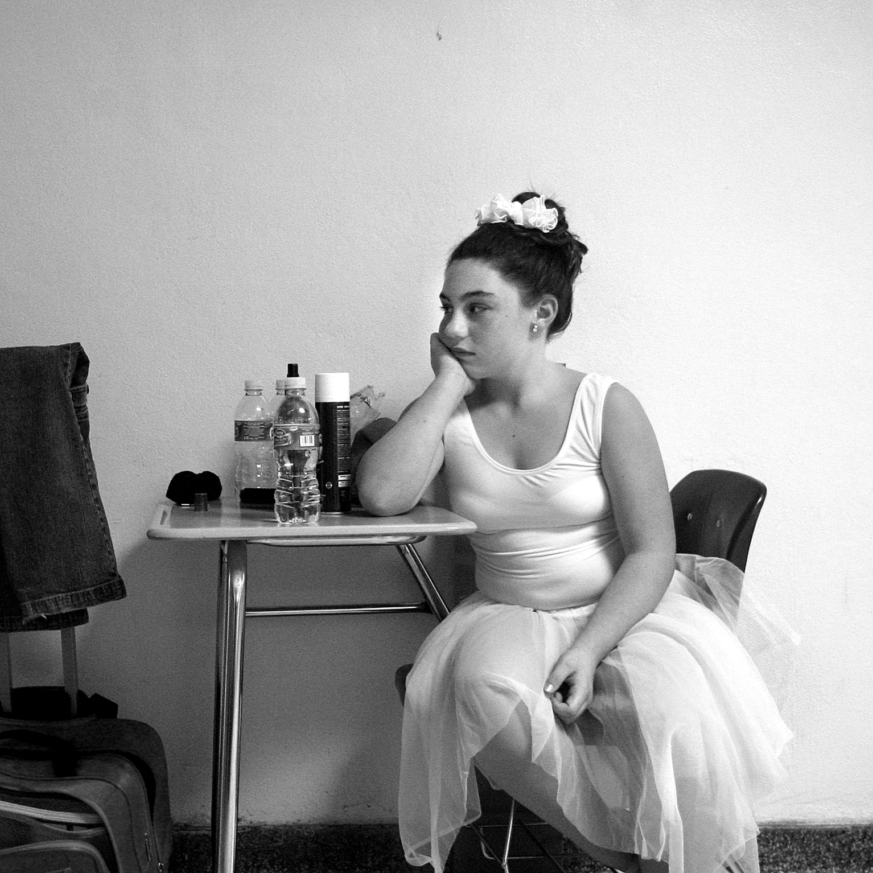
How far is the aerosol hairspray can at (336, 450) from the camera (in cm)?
186.8
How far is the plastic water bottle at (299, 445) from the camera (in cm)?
175.1
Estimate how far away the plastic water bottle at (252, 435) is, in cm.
207.8
